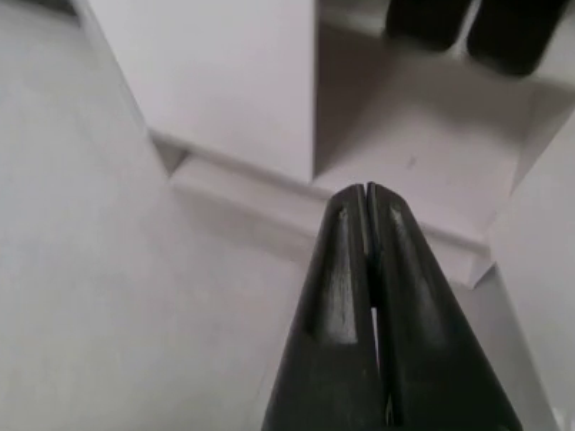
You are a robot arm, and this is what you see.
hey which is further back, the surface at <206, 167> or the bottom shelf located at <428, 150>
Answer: surface at <206, 167>
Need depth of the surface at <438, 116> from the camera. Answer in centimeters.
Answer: 73
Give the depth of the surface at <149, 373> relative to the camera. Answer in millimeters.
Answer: 754
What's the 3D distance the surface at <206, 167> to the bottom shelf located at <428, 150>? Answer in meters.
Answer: 0.39
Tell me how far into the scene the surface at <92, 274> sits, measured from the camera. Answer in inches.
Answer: 32
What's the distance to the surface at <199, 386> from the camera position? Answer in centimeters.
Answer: 74
